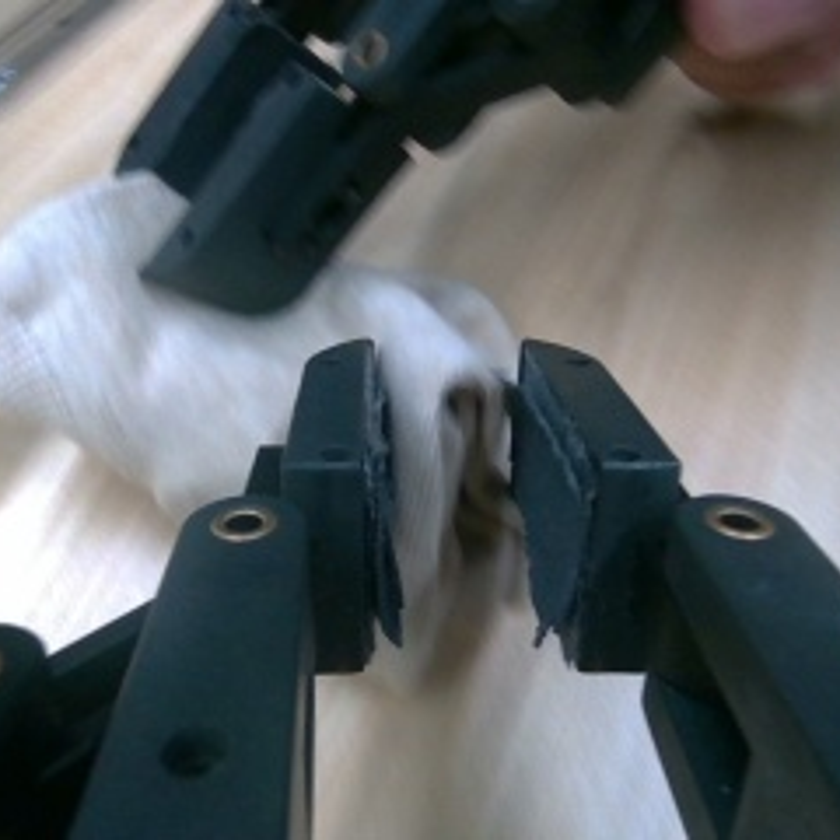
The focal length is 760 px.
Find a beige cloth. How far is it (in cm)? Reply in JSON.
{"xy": [99, 358], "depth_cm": 10.7}
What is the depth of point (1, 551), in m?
0.128
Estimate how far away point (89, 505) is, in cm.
13.3
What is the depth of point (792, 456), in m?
0.141
